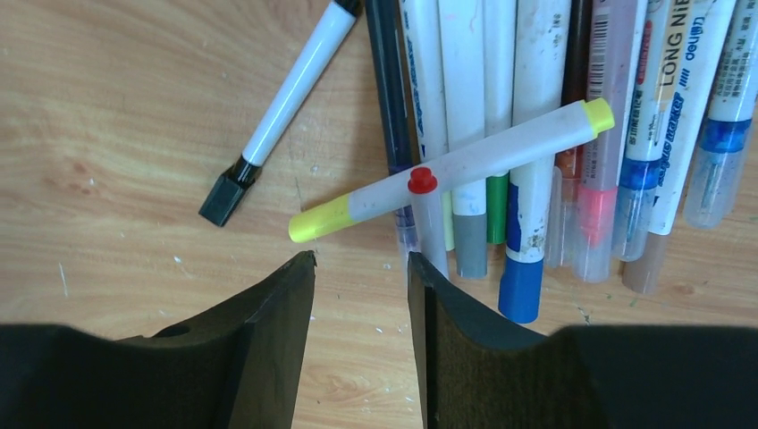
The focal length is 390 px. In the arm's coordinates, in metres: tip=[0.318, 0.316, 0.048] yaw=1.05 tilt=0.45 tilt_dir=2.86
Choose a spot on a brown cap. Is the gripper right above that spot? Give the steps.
Brown cap: pixel (640, 270)
Going straight down, the gripper lands at: (368, 232)
Gap right in the image ≈ 0.113 m
Gap up in the image ≈ -0.007 m
Image right, in the arm's axes = (cos(yaw), sin(yaw)) = (cos(1.05), sin(1.05)) = (0.498, 0.867)
Image up, in the arm's axes = (-sin(yaw), cos(yaw)) = (-0.867, 0.498)
Move = gap right * image right + gap up * image up = 0.113 * (0.498, 0.867) + (-0.007) * (-0.867, 0.498) = (0.062, 0.094) m
New position = tip + move = (0.318, 0.316) + (0.062, 0.094) = (0.380, 0.410) m
Distance to move = sqrt(0.062^2 + 0.094^2) = 0.113 m
Lined up (within 0.02 m)? 0.113 >= 0.02, so no
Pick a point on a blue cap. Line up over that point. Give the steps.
Blue cap: pixel (519, 281)
Going straight down, the gripper lands at: (368, 232)
Gap right in the image ≈ 0.064 m
Gap up in the image ≈ -0.011 m
Image right, in the arm's axes = (cos(yaw), sin(yaw)) = (cos(1.05), sin(1.05)) = (0.498, 0.867)
Image up, in the arm's axes = (-sin(yaw), cos(yaw)) = (-0.867, 0.498)
Move = gap right * image right + gap up * image up = 0.064 * (0.498, 0.867) + (-0.011) * (-0.867, 0.498) = (0.041, 0.050) m
New position = tip + move = (0.318, 0.316) + (0.041, 0.050) = (0.359, 0.366) m
Distance to move = sqrt(0.041^2 + 0.050^2) = 0.065 m
Already lined up (within 0.02 m)? 0.065 >= 0.02, so no
